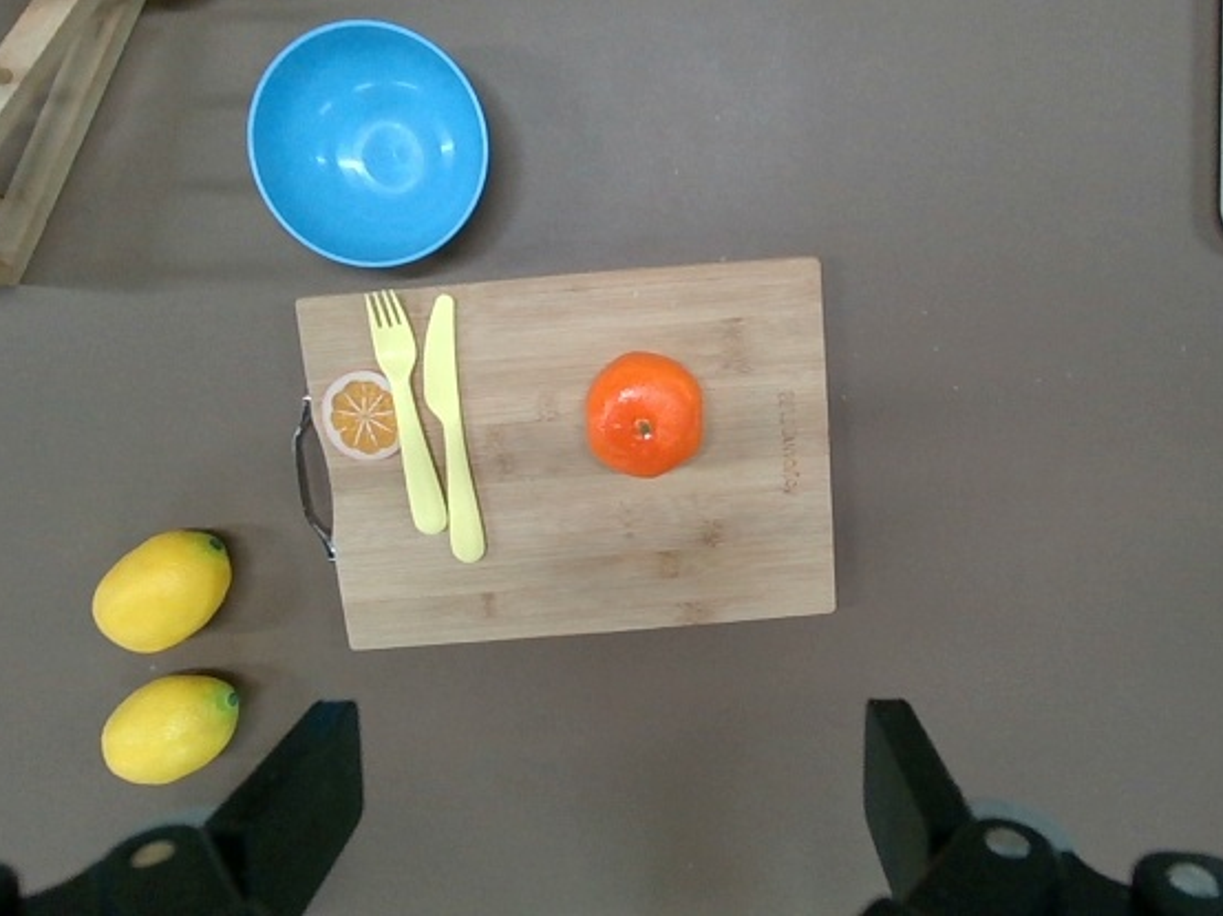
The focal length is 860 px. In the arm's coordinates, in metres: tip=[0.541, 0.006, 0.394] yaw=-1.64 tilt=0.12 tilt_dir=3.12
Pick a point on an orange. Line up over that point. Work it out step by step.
Orange: at (645, 398)
Spot straight below the gripper: (647, 385)
Offset right in the image ≈ -0.002 m
Offset up in the image ≈ -0.007 m
Image right, in the arm's axes = (cos(yaw), sin(yaw)) = (cos(-1.64), sin(-1.64)) = (-0.069, -0.998)
Image up, in the arm's axes = (-sin(yaw), cos(yaw)) = (0.998, -0.069)
Move = offset right × image right + offset up × image up = -0.002 × (-0.069, -0.998) + (-0.007) × (0.998, -0.069) = (-0.007, 0.002) m
Goal = tip + move = (0.541, 0.006) + (-0.007, 0.002) = (0.534, 0.008) m
Length of the move = √((-0.007)² + 0.002²) = 0.007 m
Lined up before moving (within 0.02 m)? 0.007 < 0.02, so yes
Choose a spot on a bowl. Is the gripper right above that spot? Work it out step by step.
Bowl: at (365, 131)
Spot straight below the gripper: (647, 385)
Offset right in the image ≈ -0.168 m
Offset up in the image ≈ 0.147 m
Image right, in the arm's axes = (cos(yaw), sin(yaw)) = (cos(-1.64), sin(-1.64)) = (-0.069, -0.998)
Image up, in the arm's axes = (-sin(yaw), cos(yaw)) = (0.998, -0.069)
Move = offset right × image right + offset up × image up = -0.168 × (-0.069, -0.998) + 0.147 × (0.998, -0.069) = (0.158, 0.158) m
Goal = tip + move = (0.541, 0.006) + (0.158, 0.158) = (0.699, 0.164) m
Length of the move = √(0.158² + 0.158²) = 0.223 m
Lined up (within 0.02 m)? 0.223 ≥ 0.02, so no
